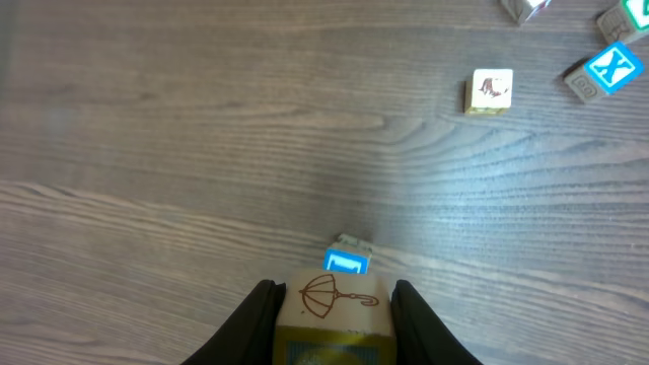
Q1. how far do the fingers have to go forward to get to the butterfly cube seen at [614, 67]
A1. The axial distance from the jaws to the butterfly cube seen at [614, 67] is 19 centimeters.

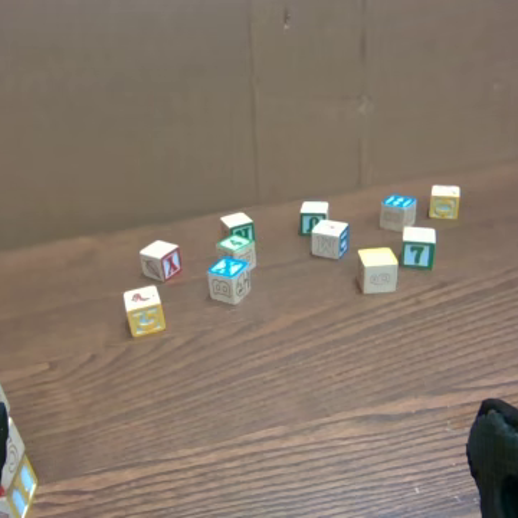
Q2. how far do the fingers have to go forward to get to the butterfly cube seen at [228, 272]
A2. The axial distance from the jaws to the butterfly cube seen at [228, 272] is 31 centimeters.

